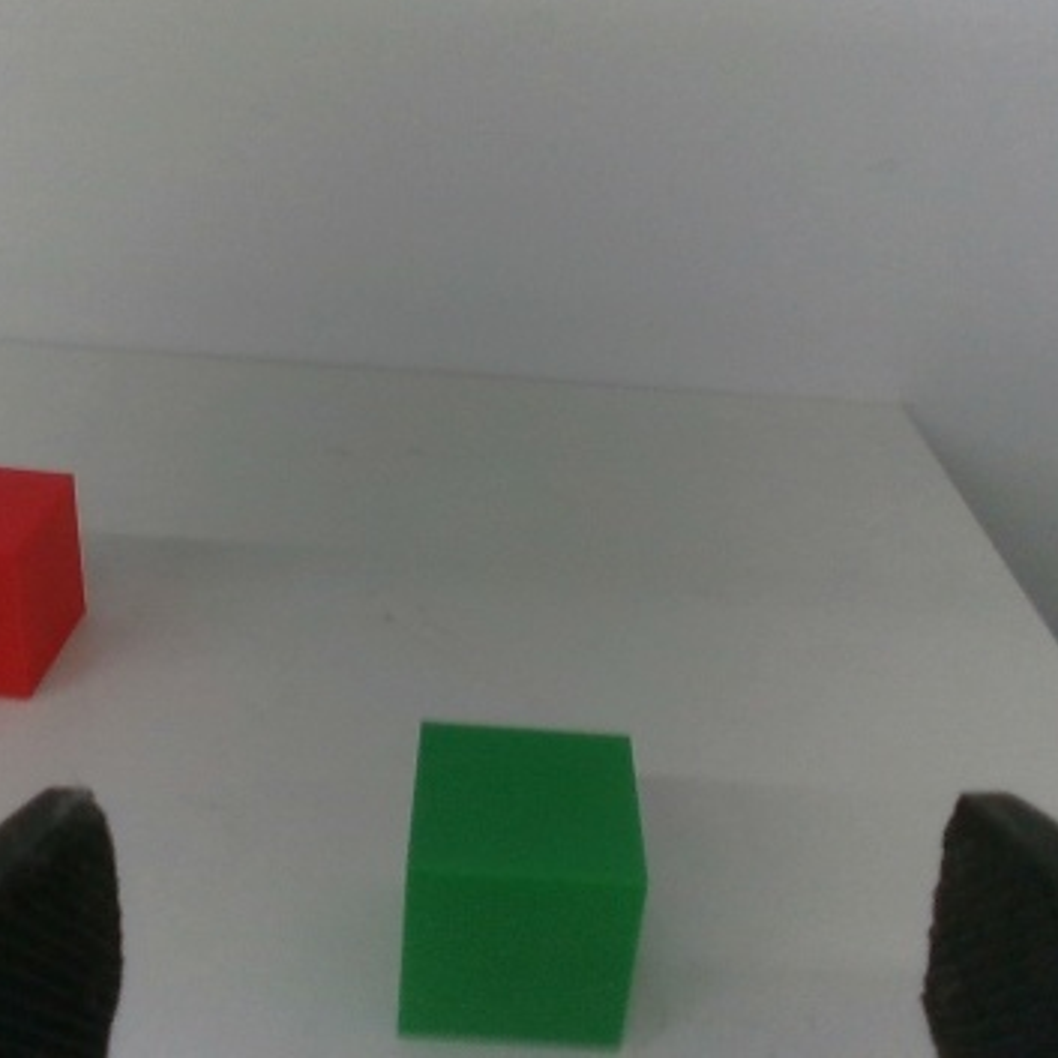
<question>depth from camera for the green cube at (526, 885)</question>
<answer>27.7 centimetres</answer>
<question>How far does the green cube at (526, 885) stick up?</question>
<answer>5.2 centimetres</answer>
